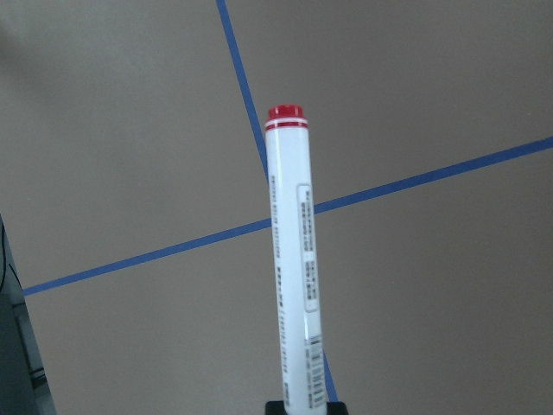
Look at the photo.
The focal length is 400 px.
> If I'm looking through this camera, how far away is the surface at <14, 188>, in meters? A rough figure will do. Answer in a sentence.
The distance from the camera to the surface at <14, 188> comes out to 0.57 meters.
> Need the farther of the surface at <537, 317> and the surface at <222, 367> from the camera. Answer in a sentence.
Out of the surface at <537, 317> and the surface at <222, 367>, the one further from the camera is the surface at <222, 367>.
> Measure the straight-line distance from the surface at <309, 28> to the surface at <187, 92>. (Unit: meters) A rough figure will do. Answer in a sentence.
The real-world distance between the surface at <309, 28> and the surface at <187, 92> is approximately 0.16 meters.
> How far back from the lens is the surface at <217, 192>, in meters? A rough figure will do. Answer in a sentence.
From the viewpoint of this photo, the surface at <217, 192> is 0.48 meters away.
